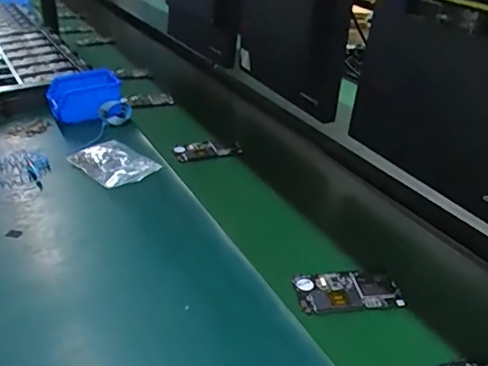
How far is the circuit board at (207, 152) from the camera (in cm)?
92.3
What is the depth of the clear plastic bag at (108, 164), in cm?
82.6
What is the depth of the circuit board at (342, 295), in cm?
60.3
